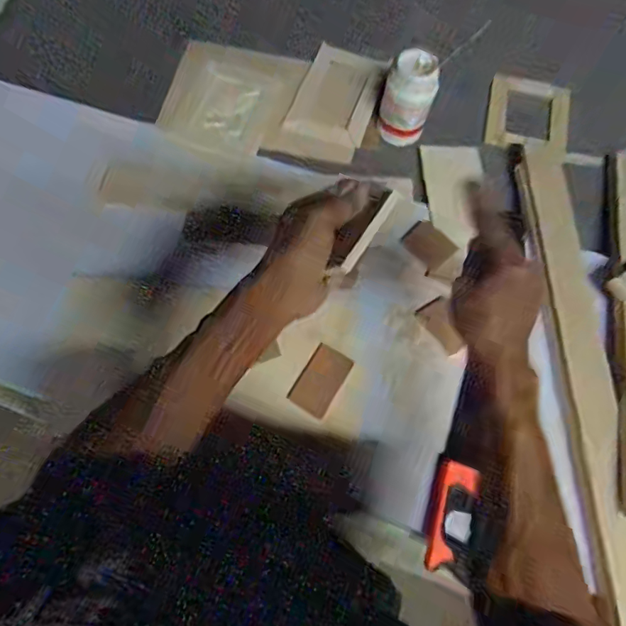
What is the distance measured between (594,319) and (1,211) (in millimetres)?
756

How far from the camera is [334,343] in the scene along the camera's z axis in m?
0.608

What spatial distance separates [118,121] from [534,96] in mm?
710

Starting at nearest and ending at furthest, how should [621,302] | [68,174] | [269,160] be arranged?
[68,174] → [621,302] → [269,160]

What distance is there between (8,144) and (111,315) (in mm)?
279

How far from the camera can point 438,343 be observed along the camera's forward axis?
0.625 m

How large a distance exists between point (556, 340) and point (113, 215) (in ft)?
2.081

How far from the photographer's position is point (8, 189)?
495mm

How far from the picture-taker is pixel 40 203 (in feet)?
1.766

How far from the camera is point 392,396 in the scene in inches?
23.58

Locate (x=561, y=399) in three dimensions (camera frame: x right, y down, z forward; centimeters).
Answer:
(32.2, 11.3, 59.4)

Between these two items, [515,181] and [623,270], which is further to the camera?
[515,181]

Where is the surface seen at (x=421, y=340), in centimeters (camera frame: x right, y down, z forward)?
(14.9, 3.8, 62.6)

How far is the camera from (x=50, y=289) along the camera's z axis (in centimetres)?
59.8

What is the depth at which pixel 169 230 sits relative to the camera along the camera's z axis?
69.0 centimetres

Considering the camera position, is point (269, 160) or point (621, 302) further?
point (269, 160)

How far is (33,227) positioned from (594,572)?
2.557ft

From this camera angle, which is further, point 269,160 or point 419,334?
point 269,160

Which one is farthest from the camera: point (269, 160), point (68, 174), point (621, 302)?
point (269, 160)

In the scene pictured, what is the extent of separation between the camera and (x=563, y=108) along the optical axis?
0.795 m

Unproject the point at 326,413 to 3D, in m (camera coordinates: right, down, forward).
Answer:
(0.018, 0.130, 0.586)

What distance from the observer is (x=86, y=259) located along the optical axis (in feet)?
2.036

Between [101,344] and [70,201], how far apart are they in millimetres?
223
